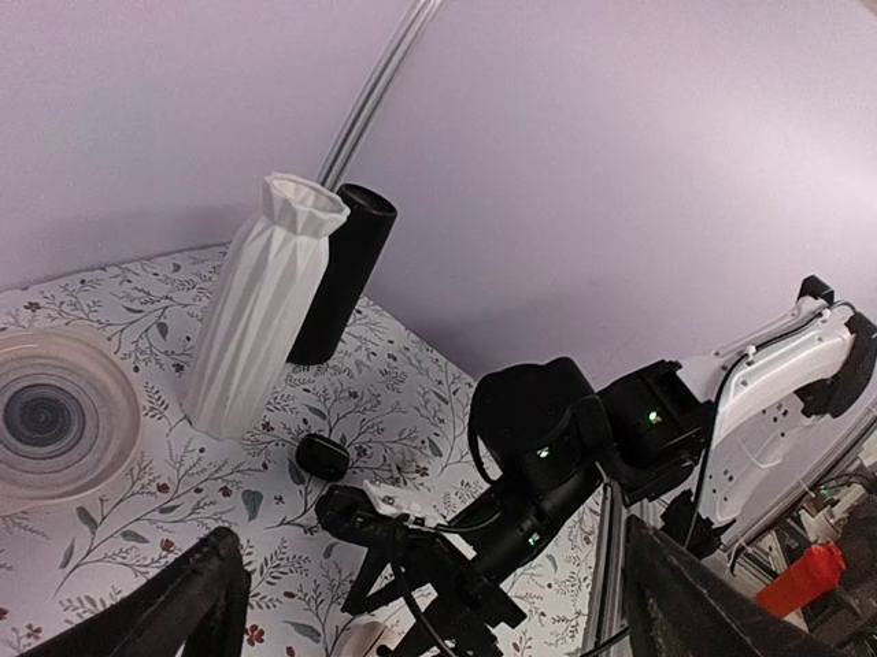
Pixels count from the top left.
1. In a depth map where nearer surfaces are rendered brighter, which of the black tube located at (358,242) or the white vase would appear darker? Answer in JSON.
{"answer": "the black tube"}
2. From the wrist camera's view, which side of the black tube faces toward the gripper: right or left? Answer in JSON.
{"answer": "right"}
